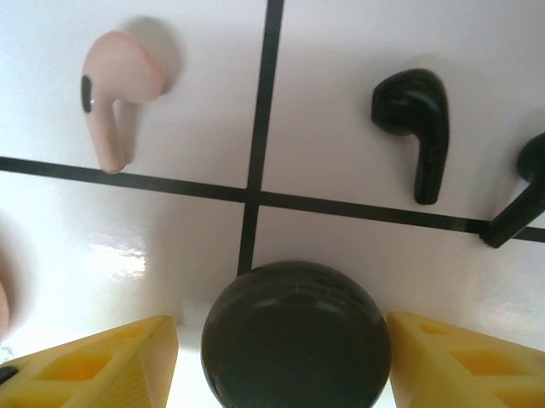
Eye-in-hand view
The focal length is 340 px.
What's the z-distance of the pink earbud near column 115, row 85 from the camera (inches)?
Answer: approx. 2.9in
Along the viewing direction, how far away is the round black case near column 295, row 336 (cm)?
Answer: approx. 7.9cm
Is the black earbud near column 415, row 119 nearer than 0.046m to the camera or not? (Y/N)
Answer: N
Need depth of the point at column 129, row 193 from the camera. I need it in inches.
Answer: approx. 3.6in
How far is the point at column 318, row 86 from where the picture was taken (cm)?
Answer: approx. 8.2cm
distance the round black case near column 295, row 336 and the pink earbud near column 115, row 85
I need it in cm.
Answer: approx. 7.1cm
